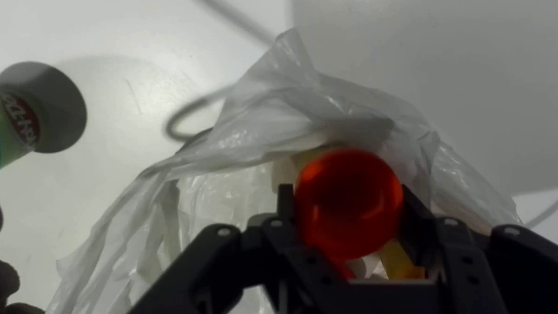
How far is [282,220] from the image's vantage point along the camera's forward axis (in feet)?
0.42

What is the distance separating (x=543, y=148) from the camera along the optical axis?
0.718ft

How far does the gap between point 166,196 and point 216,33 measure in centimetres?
9.7

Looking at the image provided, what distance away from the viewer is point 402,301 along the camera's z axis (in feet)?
0.29

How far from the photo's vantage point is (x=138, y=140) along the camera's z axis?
20.6cm

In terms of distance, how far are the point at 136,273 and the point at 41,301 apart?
10.7 cm

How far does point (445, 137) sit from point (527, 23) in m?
0.08

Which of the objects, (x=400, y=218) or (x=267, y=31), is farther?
(x=267, y=31)

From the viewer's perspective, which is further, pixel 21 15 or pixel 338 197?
pixel 21 15

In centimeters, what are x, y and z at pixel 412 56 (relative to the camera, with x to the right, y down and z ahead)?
(7.7, -5.8, 19.7)

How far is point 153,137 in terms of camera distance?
20.6 cm

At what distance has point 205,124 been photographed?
204 mm

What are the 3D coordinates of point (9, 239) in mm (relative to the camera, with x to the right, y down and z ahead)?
(-175, 54, 224)

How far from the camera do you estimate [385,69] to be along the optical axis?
199 mm

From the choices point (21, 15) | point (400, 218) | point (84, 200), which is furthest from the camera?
point (84, 200)

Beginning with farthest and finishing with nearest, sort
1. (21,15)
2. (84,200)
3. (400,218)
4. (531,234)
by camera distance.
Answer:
(84,200), (21,15), (400,218), (531,234)

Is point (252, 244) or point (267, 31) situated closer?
point (252, 244)

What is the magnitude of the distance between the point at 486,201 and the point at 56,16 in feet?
0.86

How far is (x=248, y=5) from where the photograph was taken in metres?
0.18

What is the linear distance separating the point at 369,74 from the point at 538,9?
0.327 ft

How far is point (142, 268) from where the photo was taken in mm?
191

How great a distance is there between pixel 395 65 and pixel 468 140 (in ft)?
0.23

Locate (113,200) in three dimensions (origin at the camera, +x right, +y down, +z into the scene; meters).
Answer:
(-0.105, 0.028, 0.218)
